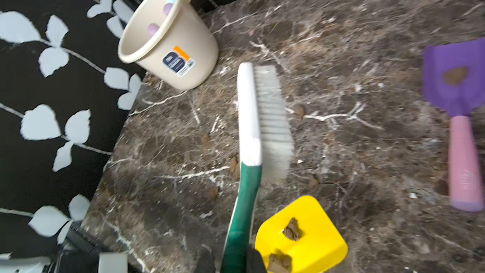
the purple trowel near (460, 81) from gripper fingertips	0.367 m
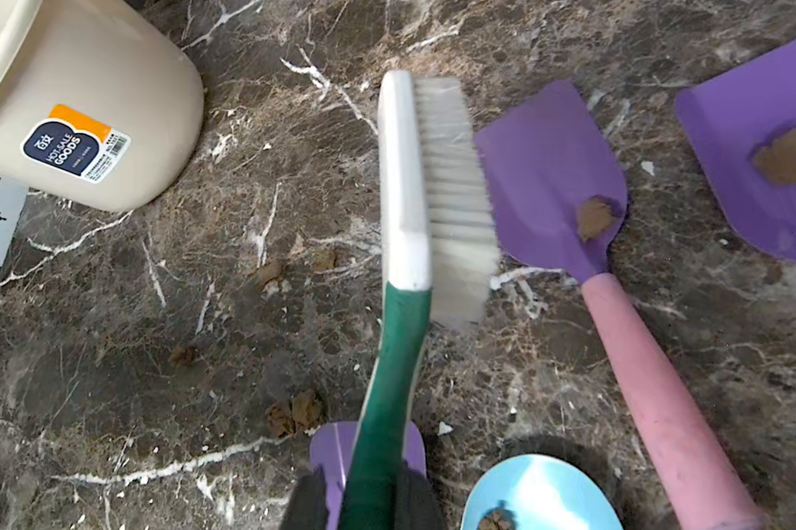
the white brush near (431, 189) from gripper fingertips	0.070 m
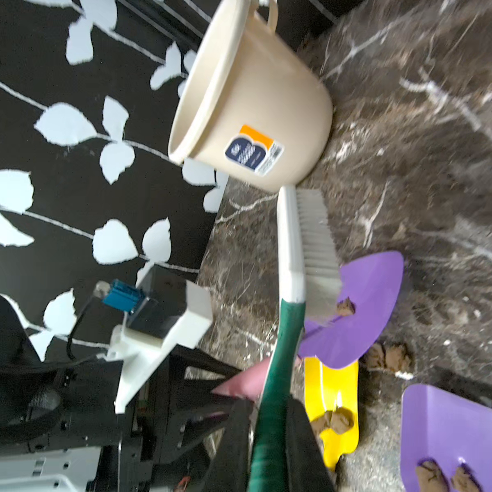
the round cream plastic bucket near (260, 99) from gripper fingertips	0.310 m
